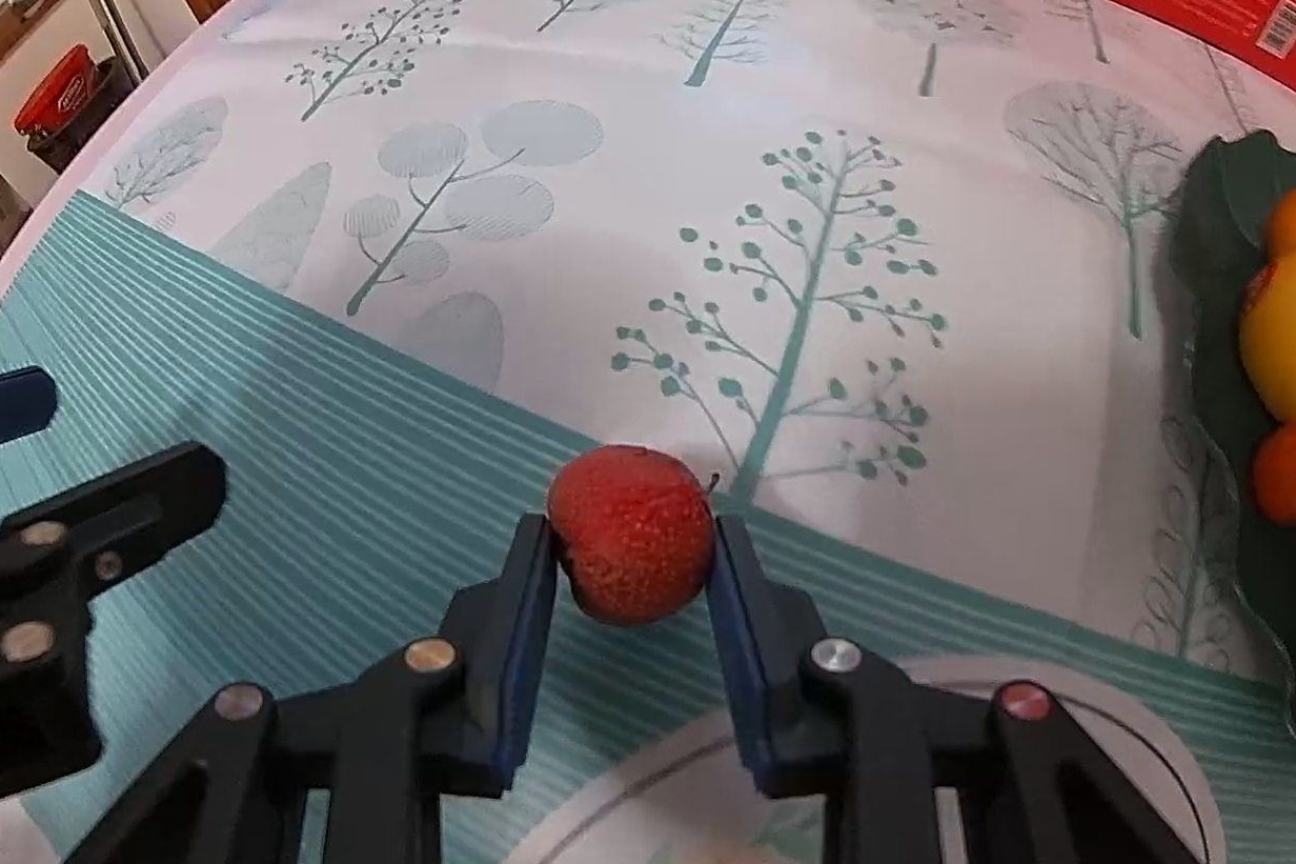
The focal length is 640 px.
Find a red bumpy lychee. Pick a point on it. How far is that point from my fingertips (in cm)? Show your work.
Where the fingertips would meet: at (635, 542), depth ~ 12.9 cm
Red bumpy lychee: at (633, 536), depth ~ 10.7 cm
Forward = object depth - fingertip depth = 10.7 - 12.9 = -2.2 cm
Right of the fingertips ~ 0.0 cm
Down from the fingertips ~ -0.7 cm
Straight-line distance = sqrt(forward**2 + right**2 + down**2) = sqrt((-2.2)**2 + 0.0**2 + (-0.7)**2) = 2.3 cm
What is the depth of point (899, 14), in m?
0.228
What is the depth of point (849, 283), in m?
0.167
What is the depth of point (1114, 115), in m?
0.189
